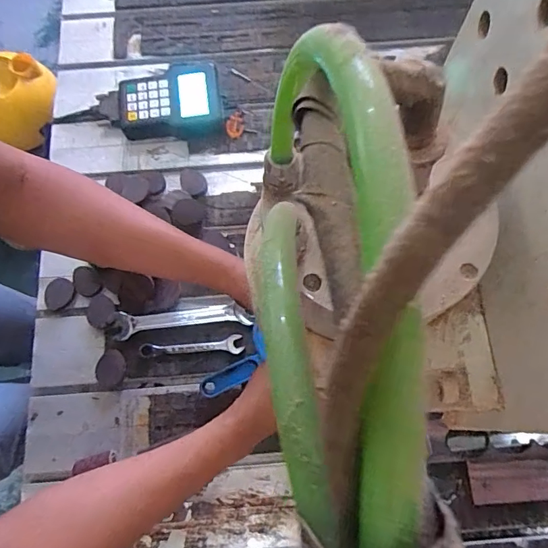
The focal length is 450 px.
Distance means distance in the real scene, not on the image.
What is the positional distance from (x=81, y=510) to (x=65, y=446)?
186 mm

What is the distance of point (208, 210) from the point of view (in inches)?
25.29

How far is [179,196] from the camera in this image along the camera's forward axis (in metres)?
0.637

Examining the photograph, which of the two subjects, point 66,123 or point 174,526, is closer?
point 174,526

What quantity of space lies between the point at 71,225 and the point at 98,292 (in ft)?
0.631

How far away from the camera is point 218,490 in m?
0.538

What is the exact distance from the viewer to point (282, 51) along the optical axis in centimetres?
72.7

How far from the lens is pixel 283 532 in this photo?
0.523 meters

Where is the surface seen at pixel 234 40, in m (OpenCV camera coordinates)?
(-0.064, -0.377, 0.734)

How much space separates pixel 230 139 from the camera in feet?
2.219

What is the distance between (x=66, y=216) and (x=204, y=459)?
26.3 centimetres

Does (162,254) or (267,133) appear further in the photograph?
(267,133)

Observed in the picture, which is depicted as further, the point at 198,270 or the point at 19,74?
the point at 19,74

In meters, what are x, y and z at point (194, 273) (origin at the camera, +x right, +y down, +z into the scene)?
(-0.080, 0.000, 0.452)

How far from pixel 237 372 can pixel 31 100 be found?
102.3cm

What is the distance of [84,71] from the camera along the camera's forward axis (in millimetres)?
719

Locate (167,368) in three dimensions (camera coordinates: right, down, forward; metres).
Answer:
(-0.135, 0.121, 0.578)

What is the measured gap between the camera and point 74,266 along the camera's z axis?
23.96 inches

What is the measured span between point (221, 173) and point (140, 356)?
0.283 m

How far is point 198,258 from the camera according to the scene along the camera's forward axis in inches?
17.79

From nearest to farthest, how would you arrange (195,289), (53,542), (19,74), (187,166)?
(53,542)
(195,289)
(187,166)
(19,74)

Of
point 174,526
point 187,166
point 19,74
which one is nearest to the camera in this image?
point 174,526

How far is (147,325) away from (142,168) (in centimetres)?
24.2
